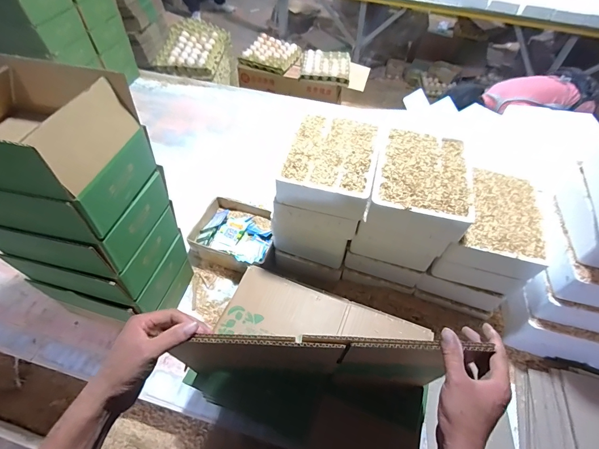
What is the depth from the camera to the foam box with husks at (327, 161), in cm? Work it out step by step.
Opposite edges: (340, 116), (317, 212)
Physical size across the line of sight ≈ 21.3 cm
Size in pixels = √((340 − 317)² + (212 − 116)²) = 99 px
Focal length ≈ 330 px
Distance from the camera = focal length × physical size / size in pixels = 330 × 21.3 / 99 = 71.0 cm
